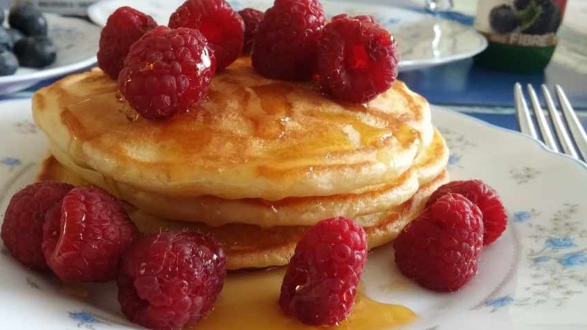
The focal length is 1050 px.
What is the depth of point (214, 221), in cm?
24.6
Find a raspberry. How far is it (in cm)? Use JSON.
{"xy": [324, 272], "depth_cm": 22.4}
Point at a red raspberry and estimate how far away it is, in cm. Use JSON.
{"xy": [171, 279], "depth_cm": 21.9}
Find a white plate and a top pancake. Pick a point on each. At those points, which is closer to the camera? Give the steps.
White plate: at (402, 22), depth ≈ 49.5 cm
Top pancake: at (237, 138), depth ≈ 24.6 cm
Depths: 24.6 < 49.5
Answer: top pancake
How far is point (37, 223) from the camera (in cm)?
23.2
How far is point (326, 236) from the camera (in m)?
0.23
